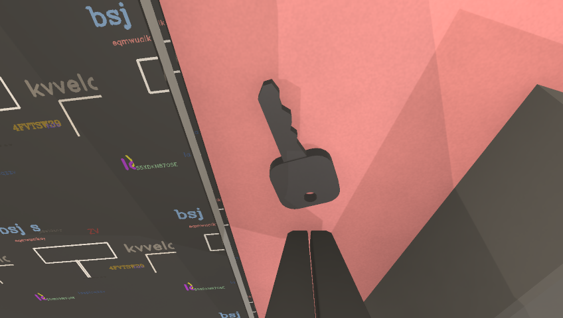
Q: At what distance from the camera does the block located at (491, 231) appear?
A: 88 millimeters
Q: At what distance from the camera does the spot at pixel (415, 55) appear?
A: 82 millimeters
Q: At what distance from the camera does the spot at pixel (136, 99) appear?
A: 77 millimeters
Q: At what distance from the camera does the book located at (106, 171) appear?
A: 90 millimeters
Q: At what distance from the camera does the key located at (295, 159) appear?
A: 97 millimeters
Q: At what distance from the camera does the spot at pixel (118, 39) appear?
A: 69 millimeters
